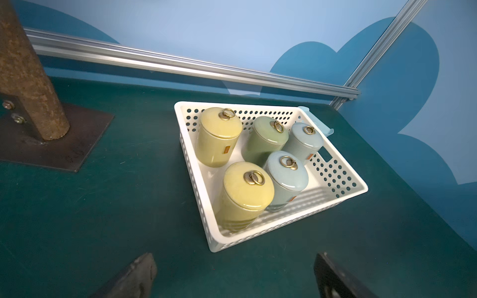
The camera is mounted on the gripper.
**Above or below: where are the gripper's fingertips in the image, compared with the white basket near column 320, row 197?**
below

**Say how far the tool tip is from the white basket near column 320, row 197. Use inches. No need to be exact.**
14 inches

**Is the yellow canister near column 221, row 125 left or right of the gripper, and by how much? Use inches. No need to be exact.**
left: 1 inch

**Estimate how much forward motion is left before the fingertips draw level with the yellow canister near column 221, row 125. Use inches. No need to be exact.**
9 inches

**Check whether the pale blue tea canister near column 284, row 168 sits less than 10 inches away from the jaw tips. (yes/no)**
yes

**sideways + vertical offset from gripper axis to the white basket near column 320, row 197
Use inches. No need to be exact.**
right: 8 inches; down: 6 inches

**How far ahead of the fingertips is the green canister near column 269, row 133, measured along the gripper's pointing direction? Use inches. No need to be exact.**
10 inches

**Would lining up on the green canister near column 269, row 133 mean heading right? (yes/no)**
yes

